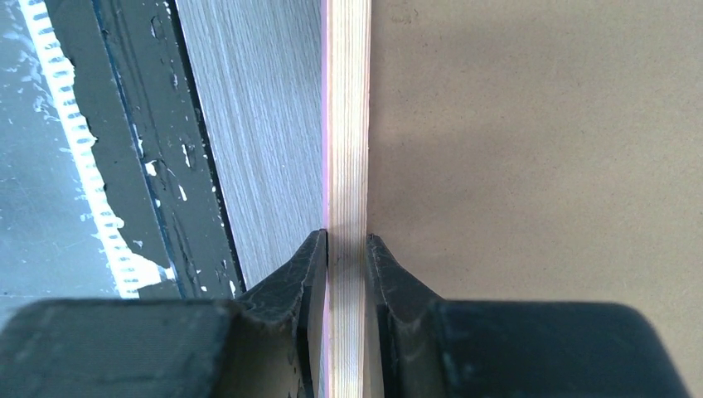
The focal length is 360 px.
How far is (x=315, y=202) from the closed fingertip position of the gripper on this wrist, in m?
0.14

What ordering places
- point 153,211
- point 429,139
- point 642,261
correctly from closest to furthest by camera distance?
point 429,139 → point 642,261 → point 153,211

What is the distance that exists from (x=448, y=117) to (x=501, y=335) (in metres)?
0.17

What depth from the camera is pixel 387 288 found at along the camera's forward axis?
3.58 inches

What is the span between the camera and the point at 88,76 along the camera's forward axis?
0.29 m

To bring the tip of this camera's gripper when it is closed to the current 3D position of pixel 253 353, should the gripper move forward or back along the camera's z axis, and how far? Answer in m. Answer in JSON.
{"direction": "back", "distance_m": 0.119}

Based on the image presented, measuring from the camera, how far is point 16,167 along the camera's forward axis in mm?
323

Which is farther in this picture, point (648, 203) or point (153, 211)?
point (153, 211)

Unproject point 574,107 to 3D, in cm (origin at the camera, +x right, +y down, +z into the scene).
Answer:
(11.9, -5.0, 19.1)

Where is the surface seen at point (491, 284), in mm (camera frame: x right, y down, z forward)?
(88, 54, 228)

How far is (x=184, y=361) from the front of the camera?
0.100 ft

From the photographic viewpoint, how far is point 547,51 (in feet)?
0.59

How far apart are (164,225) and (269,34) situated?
0.19 m

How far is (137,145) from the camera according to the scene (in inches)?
11.75

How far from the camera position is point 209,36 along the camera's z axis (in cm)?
26.7

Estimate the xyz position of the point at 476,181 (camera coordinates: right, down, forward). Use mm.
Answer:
(70, -11, 205)

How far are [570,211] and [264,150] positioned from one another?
0.22 meters

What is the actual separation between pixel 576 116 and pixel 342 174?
0.463 ft

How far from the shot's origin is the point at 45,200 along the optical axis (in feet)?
1.07

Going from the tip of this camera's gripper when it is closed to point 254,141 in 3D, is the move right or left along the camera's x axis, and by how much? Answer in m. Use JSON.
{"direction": "left", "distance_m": 0.075}

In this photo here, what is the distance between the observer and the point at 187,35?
269 millimetres

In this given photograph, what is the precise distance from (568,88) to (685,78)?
0.06 meters

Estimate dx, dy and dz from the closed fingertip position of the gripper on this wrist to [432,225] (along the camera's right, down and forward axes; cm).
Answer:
(5.0, -0.2, 6.4)

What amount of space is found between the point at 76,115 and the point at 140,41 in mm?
89

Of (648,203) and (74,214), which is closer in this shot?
(648,203)

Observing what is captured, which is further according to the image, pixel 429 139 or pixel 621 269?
pixel 621 269

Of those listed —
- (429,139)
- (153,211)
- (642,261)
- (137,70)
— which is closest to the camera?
(429,139)
